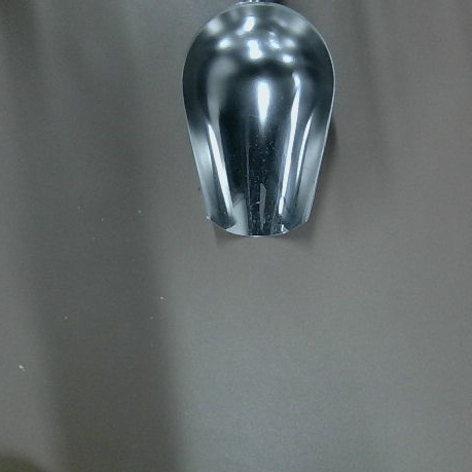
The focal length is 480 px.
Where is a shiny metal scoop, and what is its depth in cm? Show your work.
Location: (258, 69)
Edges: (188, 118), (329, 118)
Size in pixels = 329 - 188 = 141 px
True size ≈ 9.1 cm
Depth = focal length * true size / size in pixels = 480 * 9.1 / 141 = 31.0 cm
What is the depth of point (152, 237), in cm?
34.2
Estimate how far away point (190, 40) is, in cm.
33.6
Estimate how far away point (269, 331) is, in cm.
34.7
